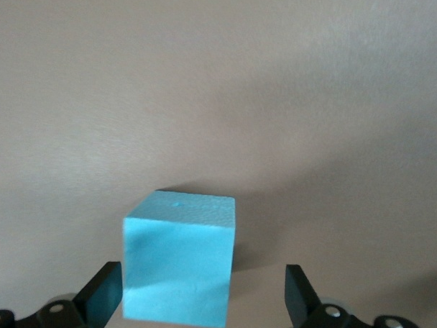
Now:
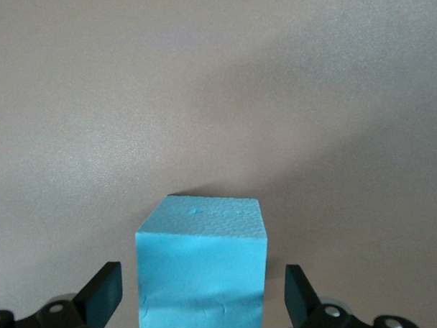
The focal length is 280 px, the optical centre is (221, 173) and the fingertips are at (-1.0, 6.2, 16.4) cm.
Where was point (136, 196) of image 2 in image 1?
[129, 190]
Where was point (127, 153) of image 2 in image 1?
[122, 152]
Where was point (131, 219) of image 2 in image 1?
[123, 210]
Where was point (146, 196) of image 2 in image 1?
[137, 191]
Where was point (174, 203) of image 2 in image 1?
[160, 197]
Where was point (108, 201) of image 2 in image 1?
[103, 193]
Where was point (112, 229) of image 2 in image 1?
[106, 219]
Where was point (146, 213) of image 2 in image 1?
[135, 205]
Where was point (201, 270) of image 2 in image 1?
[179, 253]
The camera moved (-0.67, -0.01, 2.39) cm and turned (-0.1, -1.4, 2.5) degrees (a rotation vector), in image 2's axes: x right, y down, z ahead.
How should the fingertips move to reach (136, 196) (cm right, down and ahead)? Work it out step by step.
In image 1: (129, 190)
Lens distortion: small
With the camera's turn undone = (129, 190) rotated by (0.1, 1.4, -2.5) degrees = (137, 193)
Disparity in y = 193 - 196 = -3 px, too small to triangulate
Depth ≈ 18.1 cm
Right of the camera = (x - centre x) * depth / focal length = (136 - 221) * 18.1 / 280 = -5.5 cm
Down from the camera = (y - centre y) * depth / focal length = (196 - 173) * 18.1 / 280 = 1.5 cm
From the fingertips = (right, down, depth) - fingertips = (-5.5, 1.5, 18.1) - (-1.0, 6.2, 16.4) = (-4.5, -4.7, 1.7) cm
Between the fingers? no
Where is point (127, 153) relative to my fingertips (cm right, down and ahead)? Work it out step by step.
In image 1: (122, 152)
Lens distortion: small
With the camera's turn undone = (122, 152) rotated by (0.1, 1.4, -2.5) degrees = (129, 156)
Disparity in y = 156 - 153 = 3 px, too small to triangulate
Depth ≈ 17.6 cm
Right of the camera = (x - centre x) * depth / focal length = (127 - 221) * 17.6 / 280 = -5.9 cm
Down from the camera = (y - centre y) * depth / focal length = (153 - 173) * 17.6 / 280 = -1.3 cm
From the fingertips = (right, down, depth) - fingertips = (-5.9, -1.3, 17.6) - (-1.0, 6.2, 16.4) = (-4.9, -7.5, 1.2) cm
Between the fingers? no
